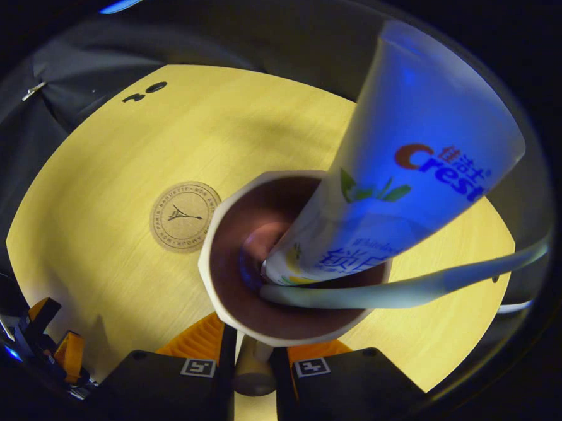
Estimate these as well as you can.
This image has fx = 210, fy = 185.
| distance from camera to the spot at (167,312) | 16.9 cm |
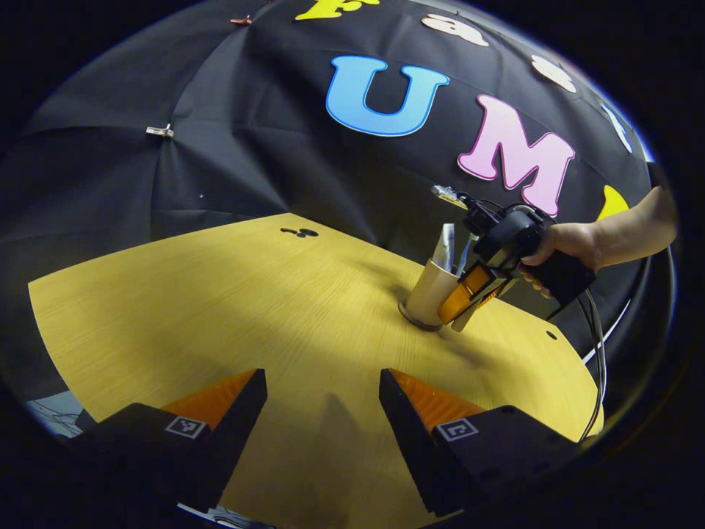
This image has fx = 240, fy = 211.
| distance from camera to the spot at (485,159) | 50.2 cm |
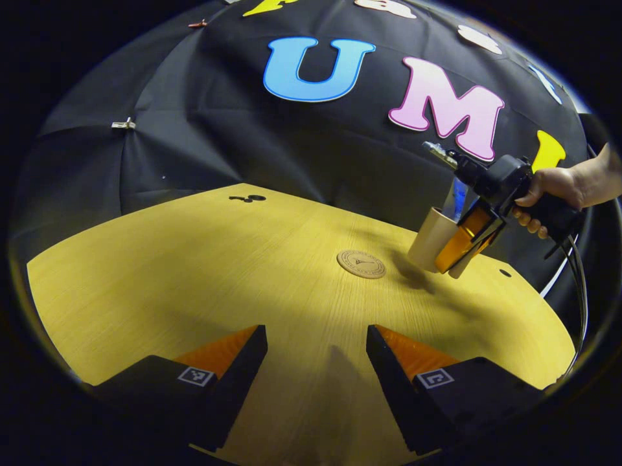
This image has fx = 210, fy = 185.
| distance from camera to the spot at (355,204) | 64.2 cm |
